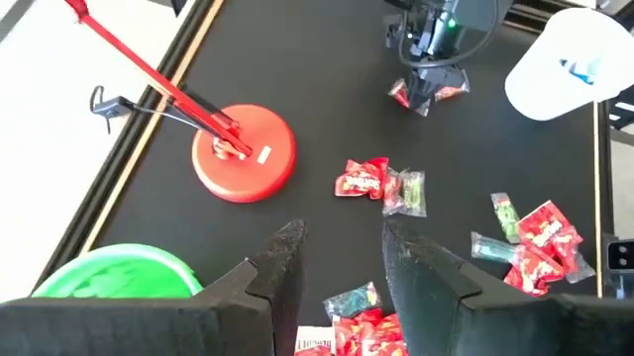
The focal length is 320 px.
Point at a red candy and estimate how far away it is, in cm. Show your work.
Position in the image: (360, 182)
Edge pixels: (340, 175), (385, 179)
Size in the image = √((385 - 340)² + (179 - 175)²) = 45 px
True size ≈ 6.7 cm
Distance = focal length · true size / size in the image = 320 · 6.7 / 45 = 47.6 cm
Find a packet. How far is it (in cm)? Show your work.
Position in the image: (502, 206)
Edge pixels: (497, 193), (518, 241)
Size in the image = √((518 - 497)² + (241 - 193)²) = 52 px
True size ≈ 7.8 cm
Distance = focal length · true size / size in the image = 320 · 7.8 / 52 = 48.0 cm
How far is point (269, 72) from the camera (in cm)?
53.6
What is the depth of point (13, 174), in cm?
127.7
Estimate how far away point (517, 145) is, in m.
0.533
